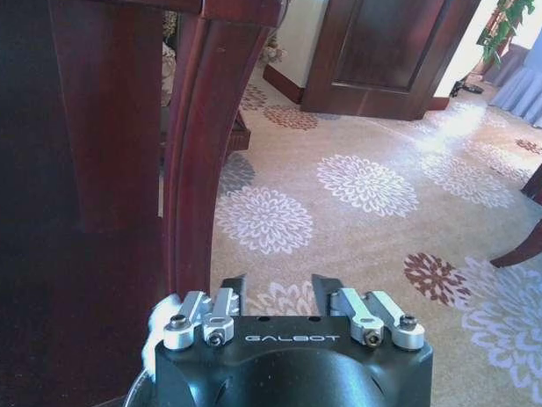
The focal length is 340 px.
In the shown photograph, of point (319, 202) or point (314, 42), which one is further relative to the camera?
point (314, 42)

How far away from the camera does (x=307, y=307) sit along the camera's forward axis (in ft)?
2.881

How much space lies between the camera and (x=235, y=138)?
3.994 feet

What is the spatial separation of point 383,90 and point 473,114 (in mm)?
1103

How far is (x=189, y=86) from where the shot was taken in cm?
32.7

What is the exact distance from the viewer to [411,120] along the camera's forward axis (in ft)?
7.276

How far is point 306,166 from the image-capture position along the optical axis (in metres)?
1.449

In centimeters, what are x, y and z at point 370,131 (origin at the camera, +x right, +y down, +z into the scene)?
(55.2, -40.2, 192.3)

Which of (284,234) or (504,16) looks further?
(504,16)

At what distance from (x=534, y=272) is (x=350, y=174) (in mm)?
744

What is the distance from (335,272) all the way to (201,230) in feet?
2.022

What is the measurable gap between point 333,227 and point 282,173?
0.324 m

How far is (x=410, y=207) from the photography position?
4.531ft

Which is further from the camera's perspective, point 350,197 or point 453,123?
point 453,123

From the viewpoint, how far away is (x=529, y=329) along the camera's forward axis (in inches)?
39.12

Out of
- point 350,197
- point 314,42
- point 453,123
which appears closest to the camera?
point 350,197

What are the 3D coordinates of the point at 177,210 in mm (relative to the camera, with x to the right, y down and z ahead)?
(-121, 9, 445)

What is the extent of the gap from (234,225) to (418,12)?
155.8 cm

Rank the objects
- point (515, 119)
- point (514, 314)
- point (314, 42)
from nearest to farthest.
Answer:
point (514, 314)
point (314, 42)
point (515, 119)

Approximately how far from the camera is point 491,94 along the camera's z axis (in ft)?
10.918

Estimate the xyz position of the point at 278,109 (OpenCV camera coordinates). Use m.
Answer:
(0.038, -0.512, 1.875)

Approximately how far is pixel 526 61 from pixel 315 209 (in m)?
2.772

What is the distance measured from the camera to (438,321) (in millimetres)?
946
